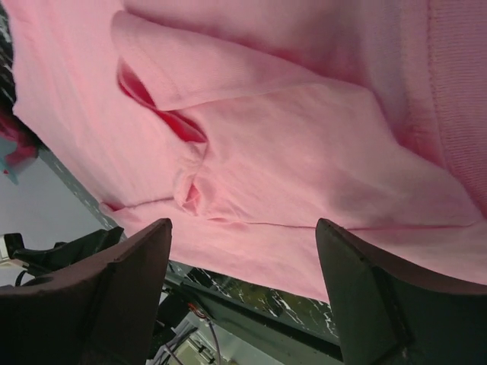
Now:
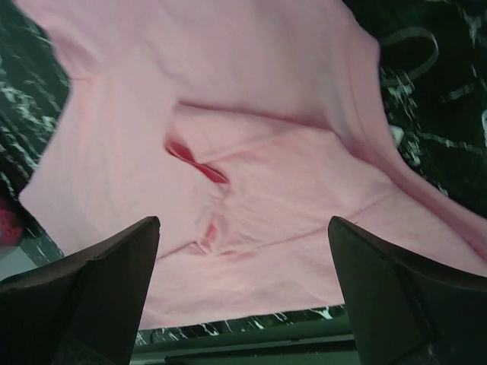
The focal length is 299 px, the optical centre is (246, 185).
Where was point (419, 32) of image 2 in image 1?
out of view
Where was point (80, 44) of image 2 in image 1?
out of view
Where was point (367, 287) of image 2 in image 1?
on the gripper
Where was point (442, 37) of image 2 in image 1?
out of view
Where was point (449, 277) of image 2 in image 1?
on the gripper
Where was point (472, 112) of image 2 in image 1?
out of view
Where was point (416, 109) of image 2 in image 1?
out of view
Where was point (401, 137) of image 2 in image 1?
out of view
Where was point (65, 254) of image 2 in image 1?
[82, 181]
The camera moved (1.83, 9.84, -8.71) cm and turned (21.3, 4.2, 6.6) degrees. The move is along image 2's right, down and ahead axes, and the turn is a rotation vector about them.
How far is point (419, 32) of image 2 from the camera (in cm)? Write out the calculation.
In image 1: out of view, so can't triangulate
Depth ≈ 16.1 cm
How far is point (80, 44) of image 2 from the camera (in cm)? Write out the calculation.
In image 1: out of view, so can't triangulate
Depth ≈ 29.5 cm
